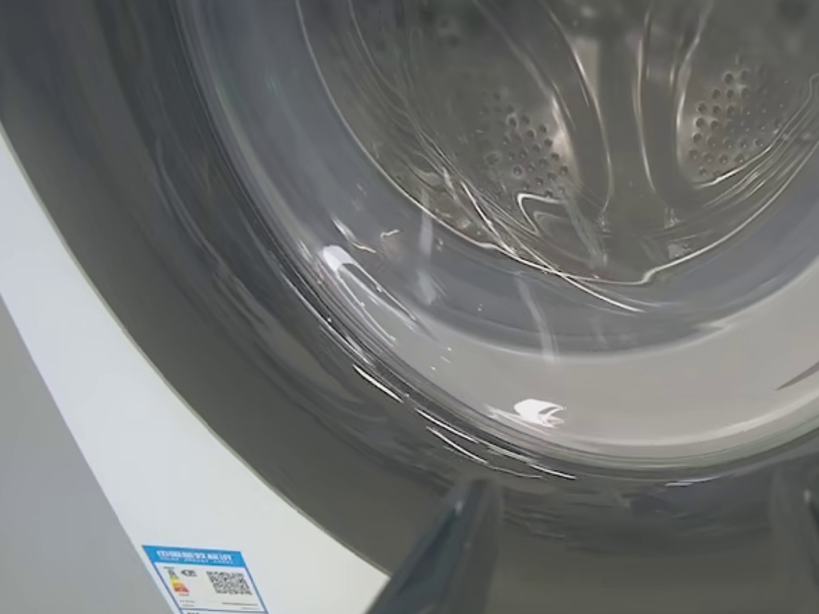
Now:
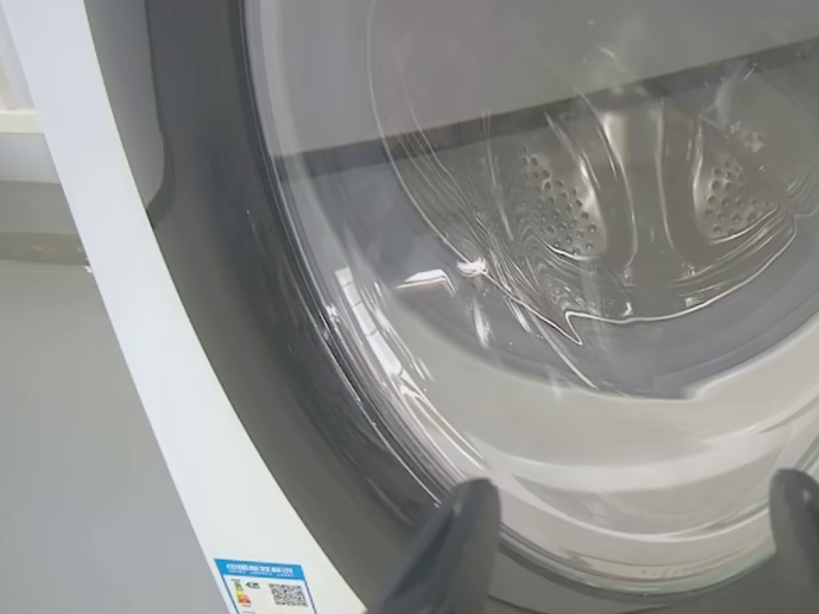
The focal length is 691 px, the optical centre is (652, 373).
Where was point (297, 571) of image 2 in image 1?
[237, 558]
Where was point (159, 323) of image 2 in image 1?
[48, 277]
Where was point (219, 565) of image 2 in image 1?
[149, 552]
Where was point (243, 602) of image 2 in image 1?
[180, 590]
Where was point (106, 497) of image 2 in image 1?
[38, 470]
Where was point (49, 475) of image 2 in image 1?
out of view
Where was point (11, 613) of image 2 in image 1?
out of view
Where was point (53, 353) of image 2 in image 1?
out of view
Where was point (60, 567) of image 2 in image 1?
out of view
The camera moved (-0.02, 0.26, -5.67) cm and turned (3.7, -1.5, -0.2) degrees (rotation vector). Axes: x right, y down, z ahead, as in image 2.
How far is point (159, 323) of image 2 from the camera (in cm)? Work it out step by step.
In image 1: (48, 277)
Lens distortion: too large to triangulate
Depth by eye ≈ 39.6 cm
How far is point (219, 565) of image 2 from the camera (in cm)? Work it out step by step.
In image 1: (149, 552)
Lens distortion: too large to triangulate
Depth by eye ≈ 50.5 cm
